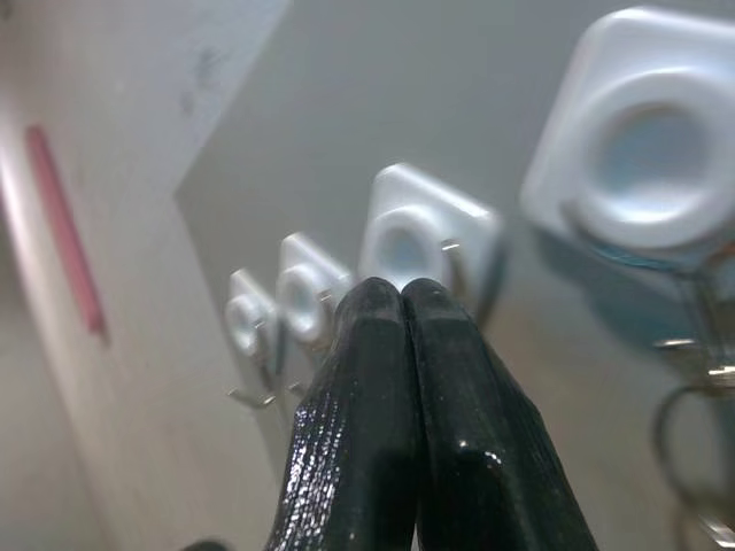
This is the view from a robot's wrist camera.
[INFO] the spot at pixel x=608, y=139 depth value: 7.8 cm
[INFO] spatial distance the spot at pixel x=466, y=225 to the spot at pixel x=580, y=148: 3.2 cm
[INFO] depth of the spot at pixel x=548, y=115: 8.9 cm
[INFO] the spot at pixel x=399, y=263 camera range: 12.9 cm
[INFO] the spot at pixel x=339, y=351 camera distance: 7.1 cm
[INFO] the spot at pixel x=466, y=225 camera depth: 10.9 cm
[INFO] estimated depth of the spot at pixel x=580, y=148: 8.3 cm
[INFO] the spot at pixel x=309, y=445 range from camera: 5.9 cm
